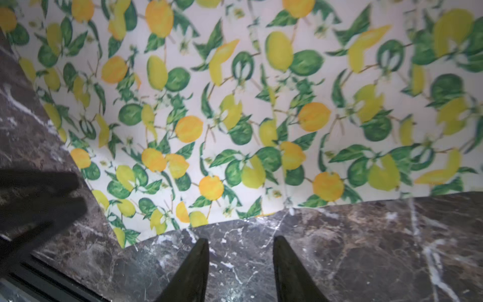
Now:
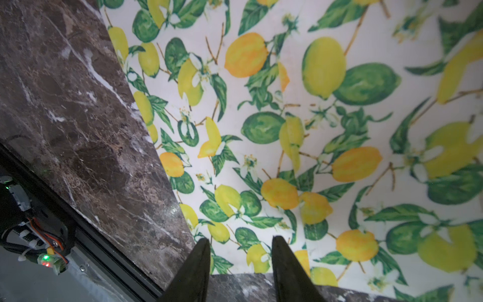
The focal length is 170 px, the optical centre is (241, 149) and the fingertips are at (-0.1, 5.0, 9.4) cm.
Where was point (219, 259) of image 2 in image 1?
[129, 231]
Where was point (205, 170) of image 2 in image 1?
[106, 156]
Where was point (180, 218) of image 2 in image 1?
[100, 212]
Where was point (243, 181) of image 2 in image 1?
[131, 157]
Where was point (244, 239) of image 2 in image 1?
[146, 208]
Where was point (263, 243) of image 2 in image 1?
[158, 208]
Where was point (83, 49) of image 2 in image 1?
[2, 83]
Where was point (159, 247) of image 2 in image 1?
[86, 247]
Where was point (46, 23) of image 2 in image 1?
out of view
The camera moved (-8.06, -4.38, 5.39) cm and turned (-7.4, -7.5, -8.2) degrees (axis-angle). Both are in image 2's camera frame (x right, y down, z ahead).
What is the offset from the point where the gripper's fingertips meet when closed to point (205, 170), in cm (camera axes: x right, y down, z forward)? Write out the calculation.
Same point in image 1: (106, 156)
Lens distortion: small
With the camera's turn undone = (106, 156) rotated by (7.4, 7.5, 8.2) degrees = (140, 118)
Parallax in x = 140 - 205 = -65 px
Pixels from centre = 140 - 241 = -101 px
Depth = (focal length · move right - pixels from centre · move ahead) / parallax = (170 · (-8.06) - (-101) · 5.39) / (-65) = (-1370.2 - (-544.39)) / (-65) = -825.81 / (-65) = 12.7 cm
Right of the camera = (x - centre x) · depth / focal length = (205 - 241) · 12.7 / 170 = -2.7 cm
Down from the camera = (y - centre y) · depth / focal length = (170 - 149) · 12.7 / 170 = 1.6 cm
From the fingertips = (right, down, depth) - fingertips = (-2.7, 1.6, 12.7) - (-0.1, 5.0, 9.4) = (-2.6, -3.4, 3.3) cm
Between the fingers? no
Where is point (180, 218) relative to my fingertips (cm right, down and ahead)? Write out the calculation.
Same point in image 1: (100, 212)
Lens distortion: small
With the camera's turn undone = (100, 212) rotated by (7.4, 7.5, 8.2) degrees = (132, 167)
Parallax in y = 167 - 218 = -51 px
Pixels from centre = 167 - 149 = 18 px
Depth = (focal length · move down - pixels from centre · move ahead) / parallax = (170 · (-4.38) - 18 · 5.39) / (-51) = (-744.6 - 97.02) / (-51) = -841.62 / (-51) = 16.5 cm
Right of the camera ≈ -6.0 cm
Down from the camera ≈ 6.3 cm
From the fingertips = (right, down, depth) - fingertips = (-6.0, 6.3, 16.5) - (-0.1, 5.0, 9.4) = (-5.9, 1.3, 7.1) cm
Between the fingers? no
